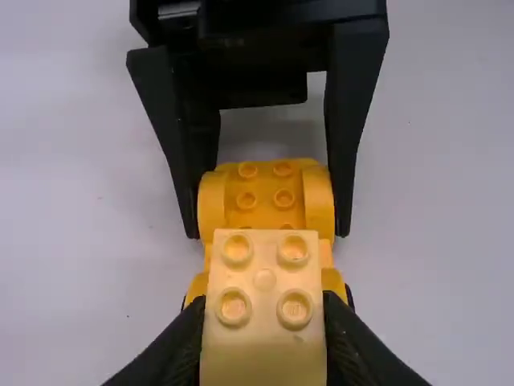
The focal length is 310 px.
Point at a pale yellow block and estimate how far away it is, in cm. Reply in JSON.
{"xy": [263, 338], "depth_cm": 8.2}
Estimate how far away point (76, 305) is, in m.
0.139
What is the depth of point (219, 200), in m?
0.124
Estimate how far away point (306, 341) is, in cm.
8.1
